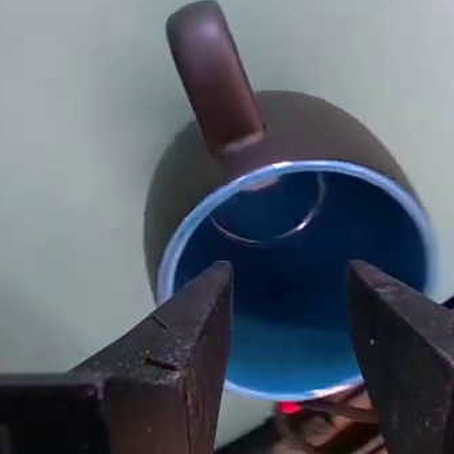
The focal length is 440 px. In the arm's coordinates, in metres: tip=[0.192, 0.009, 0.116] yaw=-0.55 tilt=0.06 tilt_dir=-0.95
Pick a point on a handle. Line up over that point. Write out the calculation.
Handle: at (202, 44)
Where the gripper would land: (265, 156)
Offset right in the picture ≈ -0.024 m
Offset up in the picture ≈ 0.056 m
Picture right, in the arm's axes = (cos(yaw), sin(yaw)) = (cos(-0.55), sin(-0.55)) = (0.853, -0.523)
Picture up, in the arm's axes = (-sin(yaw), cos(yaw)) = (0.523, 0.853)
Move = offset right × picture right + offset up × picture up = -0.024 × (0.853, -0.523) + 0.056 × (0.523, 0.853) = (0.009, 0.060) m
Target = tip + move = (0.192, 0.009) + (0.009, 0.060) = (0.201, 0.069) m
Distance to move = √(0.009² + 0.060²) = 0.061 m
Lined up to begin with (within 0.02 m)? 0.061 ≥ 0.02, so no
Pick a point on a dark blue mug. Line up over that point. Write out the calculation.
Dark blue mug: at (282, 196)
Where the gripper would land: (265, 156)
Offset right in the picture ≈ 0.009 m
Offset up in the picture ≈ -0.021 m
Picture right, in the arm's axes = (cos(yaw), sin(yaw)) = (cos(-0.55), sin(-0.55)) = (0.853, -0.523)
Picture up, in the arm's axes = (-sin(yaw), cos(yaw)) = (0.523, 0.853)
Move = offset right × picture right + offset up × picture up = 0.009 × (0.853, -0.523) + (-0.021) × (0.523, 0.853) = (-0.003, -0.023) m
Target = tip + move = (0.192, 0.009) + (-0.003, -0.023) = (0.189, -0.014) m
Distance to move = √((-0.003)² + (-0.023)²) = 0.023 m
Lined up to begin with (within 0.02 m)? 0.023 ≥ 0.02, so no
